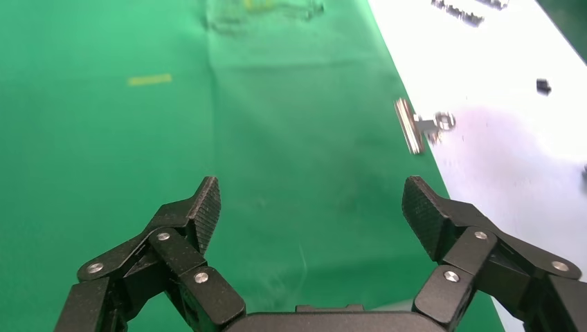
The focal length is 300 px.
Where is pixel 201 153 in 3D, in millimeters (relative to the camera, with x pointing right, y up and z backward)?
(-101, 17, -325)

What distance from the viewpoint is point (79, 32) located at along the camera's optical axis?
385mm

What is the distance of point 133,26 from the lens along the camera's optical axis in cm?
39.9

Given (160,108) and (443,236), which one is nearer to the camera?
(443,236)

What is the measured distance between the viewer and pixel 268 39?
1.346 ft

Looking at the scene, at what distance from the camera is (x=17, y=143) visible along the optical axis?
12.22 inches

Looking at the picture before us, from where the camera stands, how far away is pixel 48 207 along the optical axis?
285 mm

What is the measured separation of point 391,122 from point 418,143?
0.131ft

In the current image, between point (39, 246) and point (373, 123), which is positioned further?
point (373, 123)

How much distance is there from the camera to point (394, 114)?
37.0 cm

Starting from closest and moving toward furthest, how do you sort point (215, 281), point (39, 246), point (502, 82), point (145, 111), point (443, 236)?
point (215, 281), point (443, 236), point (39, 246), point (145, 111), point (502, 82)

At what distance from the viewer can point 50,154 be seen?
1.013 feet

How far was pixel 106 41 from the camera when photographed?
1.252ft

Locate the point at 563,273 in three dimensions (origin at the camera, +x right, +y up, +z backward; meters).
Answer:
(0.076, -0.030, -0.085)

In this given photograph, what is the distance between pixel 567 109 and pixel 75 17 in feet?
2.225

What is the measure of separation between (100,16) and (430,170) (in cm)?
46.6

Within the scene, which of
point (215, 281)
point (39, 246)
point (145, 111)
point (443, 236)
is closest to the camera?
point (215, 281)

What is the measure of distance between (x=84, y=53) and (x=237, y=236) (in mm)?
304

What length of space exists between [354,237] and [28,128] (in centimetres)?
36.1

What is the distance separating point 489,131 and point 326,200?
0.237m

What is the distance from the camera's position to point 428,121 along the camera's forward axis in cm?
37.6

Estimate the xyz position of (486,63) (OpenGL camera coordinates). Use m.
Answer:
(0.278, 0.154, -0.436)
